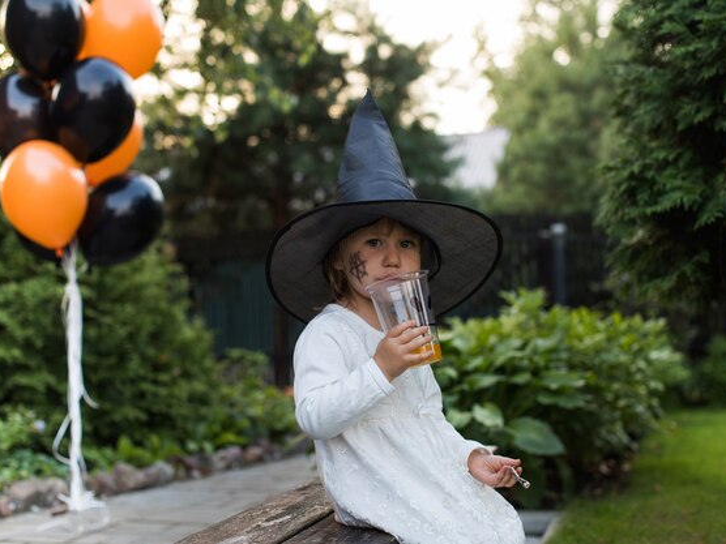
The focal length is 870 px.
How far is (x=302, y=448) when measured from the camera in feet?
25.1

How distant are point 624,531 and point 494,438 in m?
0.73

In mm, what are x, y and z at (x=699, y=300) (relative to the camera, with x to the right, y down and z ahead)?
(1353, 116, 3458)

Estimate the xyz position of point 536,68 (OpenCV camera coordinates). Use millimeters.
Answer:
(4238, -4990, 21124)

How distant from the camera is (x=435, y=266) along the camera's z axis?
102 inches

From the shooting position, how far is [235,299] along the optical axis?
38.2 feet

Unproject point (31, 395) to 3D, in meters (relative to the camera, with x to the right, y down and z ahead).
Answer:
(-2.24, 0.84, 5.91)

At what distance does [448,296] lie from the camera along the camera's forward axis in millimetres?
2712

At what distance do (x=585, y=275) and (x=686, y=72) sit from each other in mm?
7390

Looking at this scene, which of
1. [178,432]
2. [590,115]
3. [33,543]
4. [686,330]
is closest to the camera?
[33,543]

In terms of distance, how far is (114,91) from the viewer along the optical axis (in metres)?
4.43

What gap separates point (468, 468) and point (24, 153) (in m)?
3.09

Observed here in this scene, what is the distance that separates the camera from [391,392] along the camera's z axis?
204cm

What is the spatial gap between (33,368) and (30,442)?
52 cm

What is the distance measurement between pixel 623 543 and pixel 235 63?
506 centimetres

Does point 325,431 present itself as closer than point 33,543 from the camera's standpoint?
Yes

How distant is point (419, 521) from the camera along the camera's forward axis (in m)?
2.09

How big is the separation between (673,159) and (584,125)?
17425mm

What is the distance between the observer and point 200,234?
48.8 feet

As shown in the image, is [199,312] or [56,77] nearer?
[56,77]

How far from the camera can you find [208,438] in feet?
22.5

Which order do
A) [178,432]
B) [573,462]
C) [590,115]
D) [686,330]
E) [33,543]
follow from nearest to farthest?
[33,543]
[573,462]
[178,432]
[686,330]
[590,115]
